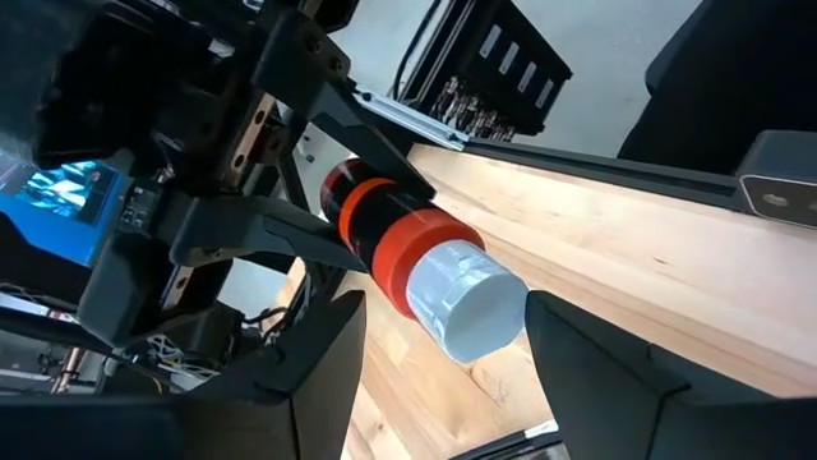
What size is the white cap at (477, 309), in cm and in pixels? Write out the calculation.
Physical span ≈ 3.1 cm
Edge pixels: (424, 256), (509, 342)
Apparent span = sqrt((509 - 424)^2 + (342 - 256)^2) = 121 px
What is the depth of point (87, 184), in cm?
92.6
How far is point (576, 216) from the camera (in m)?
0.321
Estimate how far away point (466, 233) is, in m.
0.115
